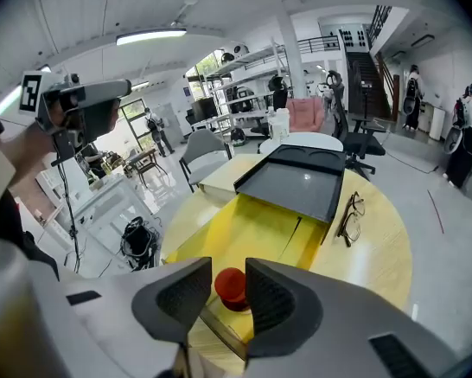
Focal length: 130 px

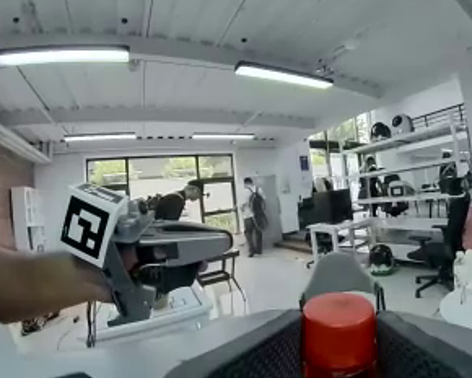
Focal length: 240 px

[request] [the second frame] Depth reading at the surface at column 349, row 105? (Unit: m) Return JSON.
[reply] {"result_m": 4.17}
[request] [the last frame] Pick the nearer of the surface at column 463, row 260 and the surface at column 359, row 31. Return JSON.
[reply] {"result": "surface at column 463, row 260"}
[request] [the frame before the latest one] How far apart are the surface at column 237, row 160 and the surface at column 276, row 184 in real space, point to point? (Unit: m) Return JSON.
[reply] {"result_m": 0.24}
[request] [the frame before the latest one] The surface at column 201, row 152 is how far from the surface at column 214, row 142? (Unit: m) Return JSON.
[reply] {"result_m": 0.19}
